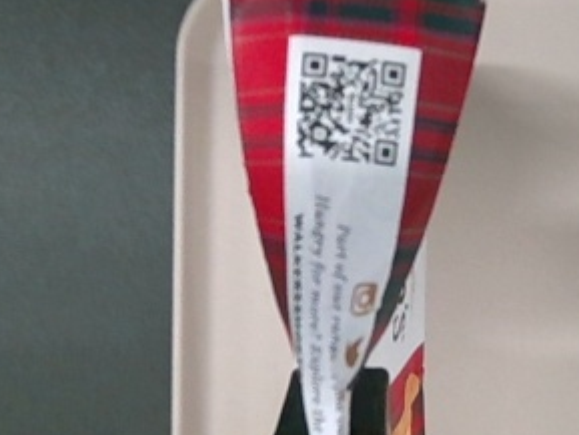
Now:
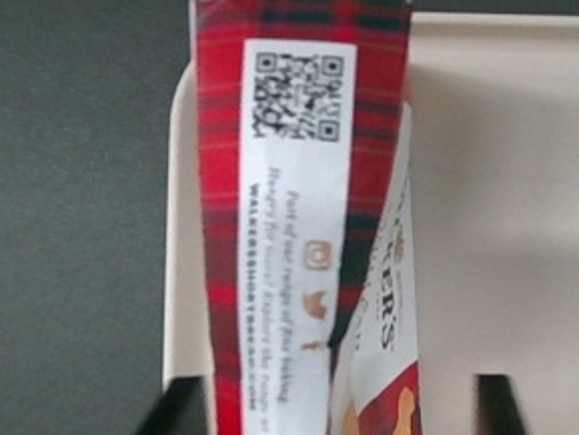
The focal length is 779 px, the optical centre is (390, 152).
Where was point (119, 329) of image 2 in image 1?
[134, 239]
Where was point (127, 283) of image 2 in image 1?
[141, 199]
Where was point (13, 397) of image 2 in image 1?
[43, 299]
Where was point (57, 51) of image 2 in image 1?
out of view
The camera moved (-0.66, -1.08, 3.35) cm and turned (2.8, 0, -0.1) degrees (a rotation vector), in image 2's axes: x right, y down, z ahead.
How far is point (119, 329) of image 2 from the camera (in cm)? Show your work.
In image 1: (134, 239)
Lens distortion: small
Corrected for the turn = (134, 239) rotated by (-2.8, 0, 0.1) degrees = (132, 277)
Shift in y = 277 - 329 = -52 px
Pixels from centre = 277 - 152 = 125 px
Depth = (focal length * move down - pixels from centre * move ahead) / shift = (779 * (-1.08) - 125 * 3.35) / (-52) = (-841.32 - 418.75) / (-52) = -1260.07 / (-52) = 24.2 cm
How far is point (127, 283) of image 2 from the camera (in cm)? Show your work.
In image 1: (141, 199)
Lens distortion: small
Corrected for the turn = (141, 199) rotated by (-2.8, 0, 0.1) degrees = (140, 237)
Shift in y = 237 - 283 = -46 px
Pixels from centre = 237 - 152 = 85 px
Depth = (focal length * move down - pixels from centre * move ahead) / shift = (779 * (-1.08) - 85 * 3.35) / (-46) = (-841.32 - 284.75) / (-46) = -1126.07 / (-46) = 24.5 cm
